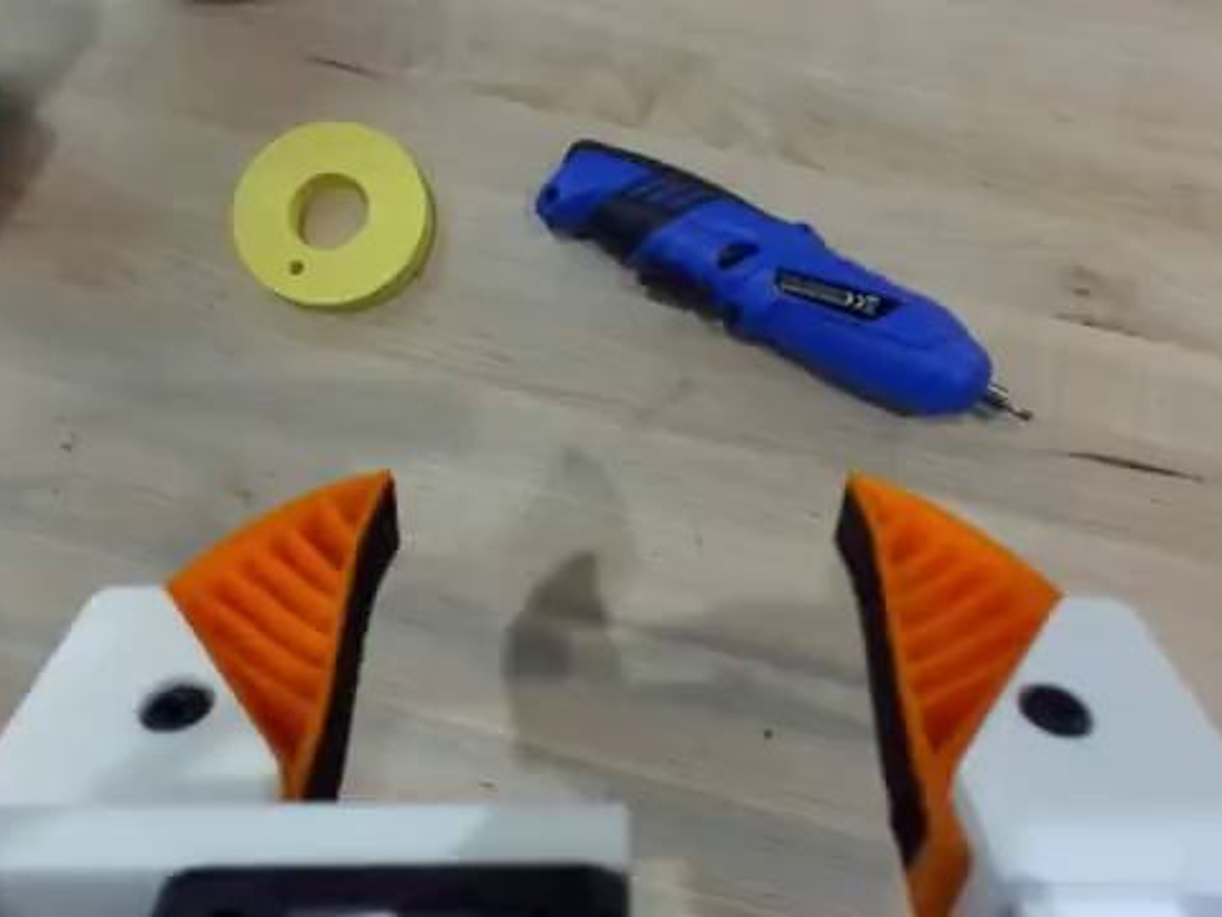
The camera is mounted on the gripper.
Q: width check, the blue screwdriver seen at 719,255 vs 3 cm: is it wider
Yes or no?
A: Yes
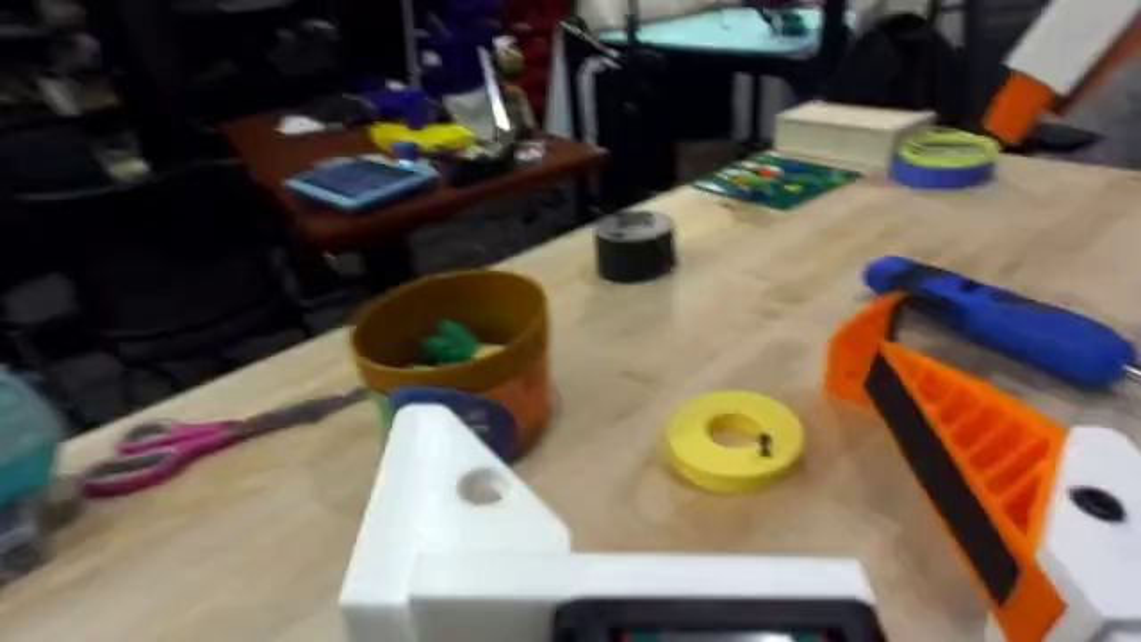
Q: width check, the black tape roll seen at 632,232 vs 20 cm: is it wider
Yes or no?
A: No
